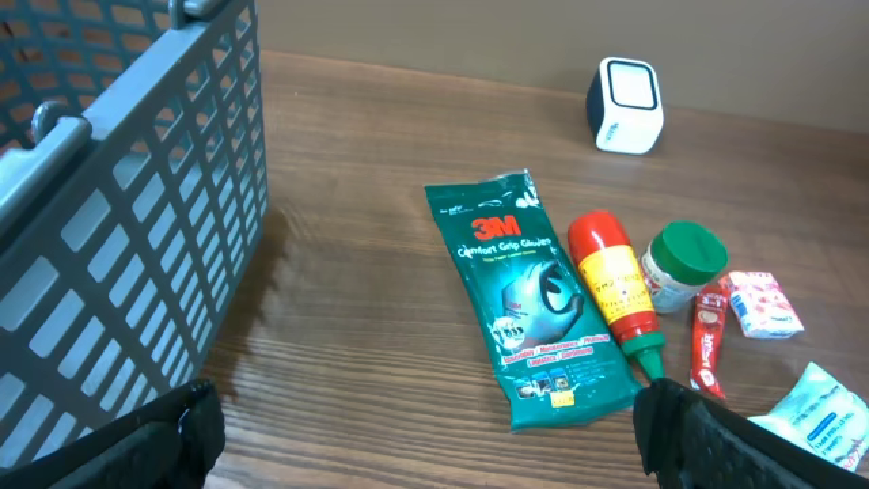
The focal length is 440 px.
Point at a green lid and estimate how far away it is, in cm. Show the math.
Location: (689, 251)
Edge pixels: (663, 228), (713, 278)
Size in pixels = √((713 - 663)² + (278 - 228)²) = 71 px
Actual size ≈ 6.5 cm
Distance from the camera = focal length · actual size / size in pixels = 440 · 6.5 / 71 = 40.3 cm
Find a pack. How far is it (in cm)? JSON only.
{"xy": [560, 364], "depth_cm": 39.8}
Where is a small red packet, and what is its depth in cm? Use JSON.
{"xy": [710, 303], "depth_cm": 48.0}
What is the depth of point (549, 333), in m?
0.419
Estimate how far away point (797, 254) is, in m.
0.566
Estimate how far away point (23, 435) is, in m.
0.171
